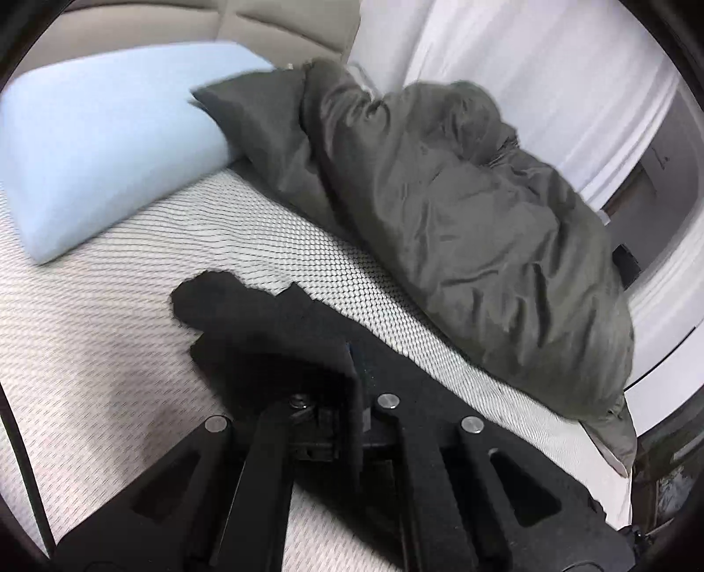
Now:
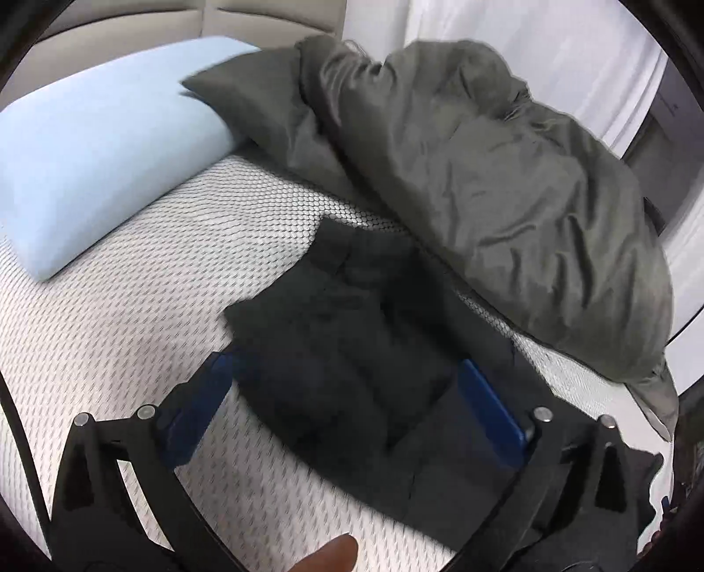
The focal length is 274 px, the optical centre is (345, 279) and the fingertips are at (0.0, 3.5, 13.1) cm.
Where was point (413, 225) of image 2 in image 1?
[385, 259]
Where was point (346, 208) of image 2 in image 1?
[325, 236]
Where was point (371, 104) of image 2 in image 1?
[362, 143]
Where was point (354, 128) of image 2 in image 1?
[344, 164]
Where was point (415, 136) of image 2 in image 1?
[398, 178]
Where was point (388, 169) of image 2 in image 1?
[368, 207]
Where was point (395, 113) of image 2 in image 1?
[383, 155]
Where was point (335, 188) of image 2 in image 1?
[317, 216]
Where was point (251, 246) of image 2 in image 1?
[236, 261]
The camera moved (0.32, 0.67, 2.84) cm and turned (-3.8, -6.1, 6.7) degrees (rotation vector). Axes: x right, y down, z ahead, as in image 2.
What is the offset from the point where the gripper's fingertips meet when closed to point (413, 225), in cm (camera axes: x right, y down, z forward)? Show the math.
In image 1: (385, 259)
Lens distortion: small
With the camera's turn undone = (385, 259) rotated by (3.8, 6.1, -6.7) degrees = (412, 234)
Disparity in y = 234 − 225 = 9 px, too small to triangulate
Depth ≈ 28.3 cm
Right of the camera ≈ 7.4 cm
Down from the camera ≈ -5.8 cm
From the fingertips = (right, down, depth) − fingertips = (7.4, -5.8, 28.3) − (0.0, 3.5, 13.1) = (7.4, -9.3, 15.2) cm
Between the fingers? no
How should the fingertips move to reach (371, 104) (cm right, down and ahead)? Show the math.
In image 1: (362, 143)
Lens distortion: too large to triangulate
Depth ≈ 25.6 cm
Right of the camera ≈ 2.9 cm
Down from the camera ≈ -19.3 cm
From the fingertips = (right, down, depth) − fingertips = (2.9, -19.3, 25.6) − (0.0, 3.5, 13.1) = (2.9, -22.8, 12.5) cm
Between the fingers? no
